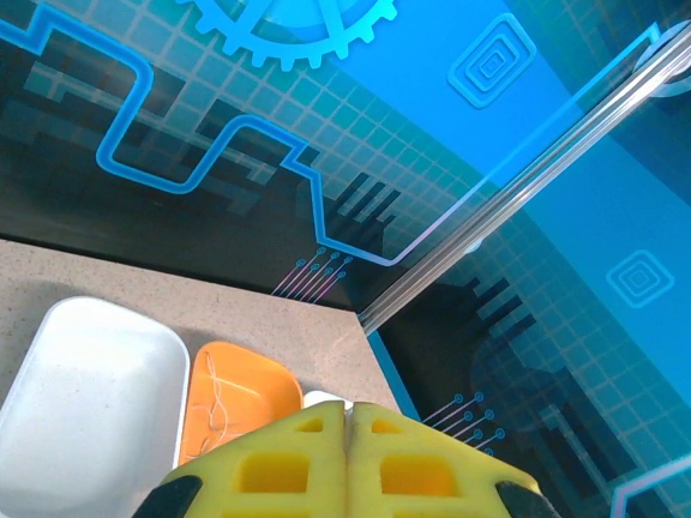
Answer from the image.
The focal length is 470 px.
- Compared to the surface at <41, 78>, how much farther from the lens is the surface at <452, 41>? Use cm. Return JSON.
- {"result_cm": 15.6}
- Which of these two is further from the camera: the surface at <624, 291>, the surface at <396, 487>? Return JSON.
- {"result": "surface at <624, 291>"}
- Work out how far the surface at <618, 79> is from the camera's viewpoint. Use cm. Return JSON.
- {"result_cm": 79.3}
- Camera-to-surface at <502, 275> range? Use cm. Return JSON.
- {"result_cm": 90.0}
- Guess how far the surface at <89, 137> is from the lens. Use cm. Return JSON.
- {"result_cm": 52.3}
